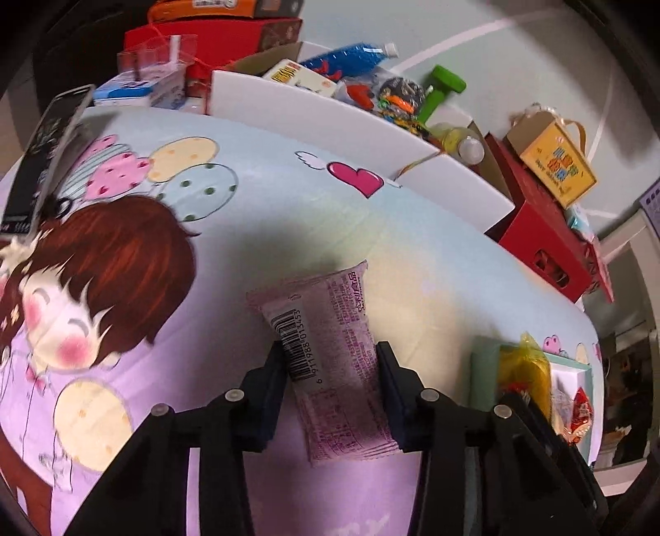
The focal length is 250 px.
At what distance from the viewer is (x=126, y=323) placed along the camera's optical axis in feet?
0.36

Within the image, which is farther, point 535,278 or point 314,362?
point 535,278

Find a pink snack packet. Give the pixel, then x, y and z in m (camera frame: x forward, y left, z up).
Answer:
(325,305), at (0.112, 0.001, -0.009)

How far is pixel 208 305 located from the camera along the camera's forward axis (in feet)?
0.44

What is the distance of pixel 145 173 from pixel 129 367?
5.91 inches

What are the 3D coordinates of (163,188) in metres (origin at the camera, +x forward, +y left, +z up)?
(0.153, 0.125, 0.072)

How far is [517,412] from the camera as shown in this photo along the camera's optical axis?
0.325 ft

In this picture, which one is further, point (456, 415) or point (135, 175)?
point (135, 175)

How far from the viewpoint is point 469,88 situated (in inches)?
13.63

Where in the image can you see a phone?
(45,149)

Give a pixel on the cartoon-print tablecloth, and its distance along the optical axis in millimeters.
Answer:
(247, 215), 166 millimeters

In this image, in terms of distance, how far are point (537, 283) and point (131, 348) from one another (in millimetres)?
445

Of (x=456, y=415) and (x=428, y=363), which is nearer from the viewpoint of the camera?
(x=456, y=415)

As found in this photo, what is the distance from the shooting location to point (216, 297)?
5.41 inches

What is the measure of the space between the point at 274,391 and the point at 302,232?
11.7 cm

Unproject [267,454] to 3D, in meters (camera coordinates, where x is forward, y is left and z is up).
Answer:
(0.110, 0.032, -0.091)

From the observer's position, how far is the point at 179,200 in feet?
0.50

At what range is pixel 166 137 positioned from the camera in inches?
6.83

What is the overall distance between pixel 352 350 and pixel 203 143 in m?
0.21

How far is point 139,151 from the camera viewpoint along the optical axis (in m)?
0.16
